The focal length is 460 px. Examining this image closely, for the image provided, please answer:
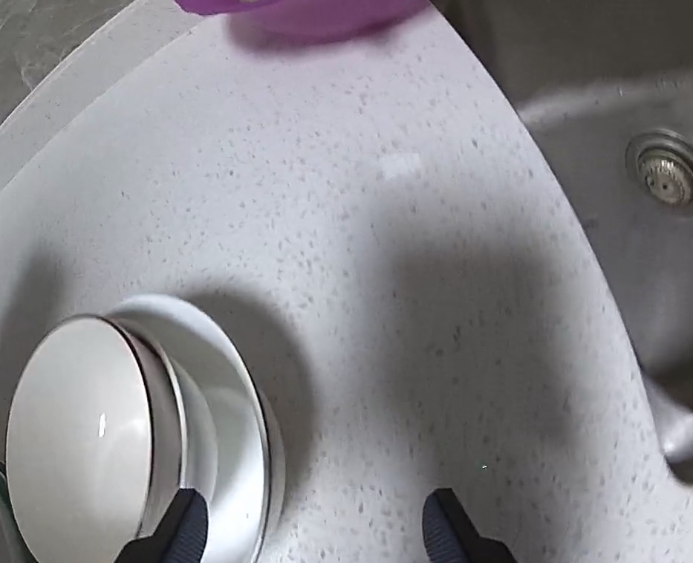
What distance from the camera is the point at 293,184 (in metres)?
0.247

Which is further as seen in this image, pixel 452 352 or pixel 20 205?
pixel 20 205

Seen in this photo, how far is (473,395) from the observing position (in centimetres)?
17.4

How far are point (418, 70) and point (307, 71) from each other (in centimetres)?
7.6

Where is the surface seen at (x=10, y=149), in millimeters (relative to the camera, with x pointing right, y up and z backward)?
(-363, 172, -391)

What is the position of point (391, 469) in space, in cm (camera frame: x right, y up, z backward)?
(1.9, -7.7, -17.4)

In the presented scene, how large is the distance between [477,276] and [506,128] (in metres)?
0.084

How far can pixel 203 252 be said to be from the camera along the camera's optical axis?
10.00 inches

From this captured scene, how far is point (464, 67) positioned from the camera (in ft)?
0.781

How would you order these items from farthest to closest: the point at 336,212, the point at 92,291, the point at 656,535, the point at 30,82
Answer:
the point at 30,82
the point at 92,291
the point at 336,212
the point at 656,535

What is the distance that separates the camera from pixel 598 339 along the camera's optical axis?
0.538 ft

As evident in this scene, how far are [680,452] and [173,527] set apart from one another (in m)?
0.181

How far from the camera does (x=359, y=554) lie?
16.4cm

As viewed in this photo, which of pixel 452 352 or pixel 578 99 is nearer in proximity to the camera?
pixel 452 352

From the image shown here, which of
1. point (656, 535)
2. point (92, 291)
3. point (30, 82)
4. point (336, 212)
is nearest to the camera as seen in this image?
point (656, 535)

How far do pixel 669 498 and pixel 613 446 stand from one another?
34 millimetres

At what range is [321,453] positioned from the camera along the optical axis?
0.187 metres

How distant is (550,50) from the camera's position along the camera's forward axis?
1.280 ft

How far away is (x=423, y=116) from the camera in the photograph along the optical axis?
23.4 centimetres

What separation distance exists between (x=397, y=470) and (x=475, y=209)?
0.122 meters

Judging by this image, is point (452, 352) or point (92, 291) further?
point (92, 291)

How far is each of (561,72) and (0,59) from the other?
0.560m

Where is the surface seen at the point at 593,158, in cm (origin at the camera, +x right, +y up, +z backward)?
(25.4, 14.0, -41.0)
